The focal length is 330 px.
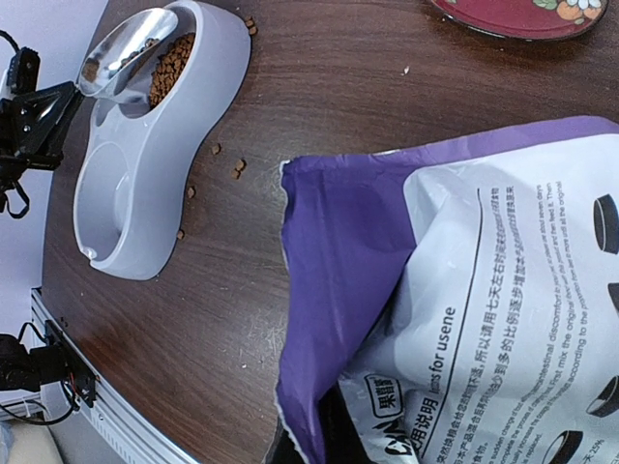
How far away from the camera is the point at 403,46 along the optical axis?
8.33 inches

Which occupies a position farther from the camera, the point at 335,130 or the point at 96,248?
the point at 96,248

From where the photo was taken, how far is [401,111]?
21.2 centimetres

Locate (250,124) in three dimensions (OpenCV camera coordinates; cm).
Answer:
(-5.5, -9.0, 26.6)

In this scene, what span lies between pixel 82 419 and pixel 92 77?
21.39 inches

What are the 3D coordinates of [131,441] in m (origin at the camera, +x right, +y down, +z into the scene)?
(-0.255, 0.294, 0.341)

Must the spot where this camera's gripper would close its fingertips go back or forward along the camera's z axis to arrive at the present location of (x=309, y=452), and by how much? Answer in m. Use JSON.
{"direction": "back", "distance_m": 0.030}

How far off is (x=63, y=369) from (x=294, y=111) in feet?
1.720

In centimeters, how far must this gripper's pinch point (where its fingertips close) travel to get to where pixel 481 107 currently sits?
19.9

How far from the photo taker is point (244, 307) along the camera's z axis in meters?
0.261

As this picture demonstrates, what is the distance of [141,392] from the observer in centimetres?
32.7

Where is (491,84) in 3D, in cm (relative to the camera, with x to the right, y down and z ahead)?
(12.0, -9.8, 18.5)

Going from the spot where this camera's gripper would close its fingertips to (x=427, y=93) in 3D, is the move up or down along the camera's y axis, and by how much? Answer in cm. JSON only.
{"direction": "up", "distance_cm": 14.9}

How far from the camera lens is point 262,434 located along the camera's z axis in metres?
0.251

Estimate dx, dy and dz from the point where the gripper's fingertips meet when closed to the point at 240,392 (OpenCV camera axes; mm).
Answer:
(-67, 90, 169)

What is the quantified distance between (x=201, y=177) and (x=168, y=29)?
0.473 feet

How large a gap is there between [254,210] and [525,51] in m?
0.240

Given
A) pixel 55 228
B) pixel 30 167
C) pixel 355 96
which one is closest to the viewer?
pixel 355 96

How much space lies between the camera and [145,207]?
10.44 inches

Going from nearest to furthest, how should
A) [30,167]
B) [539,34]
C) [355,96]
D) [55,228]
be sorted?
[539,34] < [355,96] < [30,167] < [55,228]

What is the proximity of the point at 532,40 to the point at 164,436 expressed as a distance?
20.21 inches

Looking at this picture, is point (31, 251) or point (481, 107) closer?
point (481, 107)

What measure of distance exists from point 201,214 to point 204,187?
0.081 feet

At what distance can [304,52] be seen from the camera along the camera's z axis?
24.7 cm

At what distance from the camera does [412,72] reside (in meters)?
0.209

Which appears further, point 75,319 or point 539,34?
point 75,319

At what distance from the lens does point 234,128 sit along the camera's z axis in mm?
274
